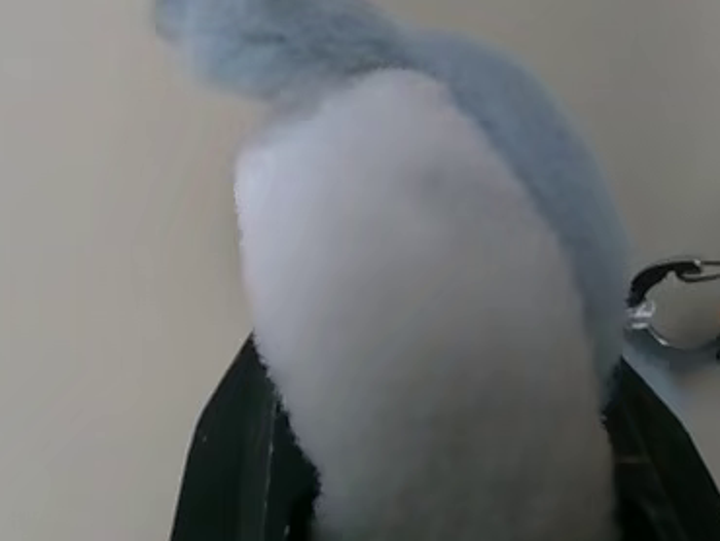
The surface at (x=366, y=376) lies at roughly 64 mm from the camera.
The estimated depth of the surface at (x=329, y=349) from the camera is 65 mm.
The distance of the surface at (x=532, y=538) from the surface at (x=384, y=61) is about 45 mm.
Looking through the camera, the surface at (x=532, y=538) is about 64 mm away.
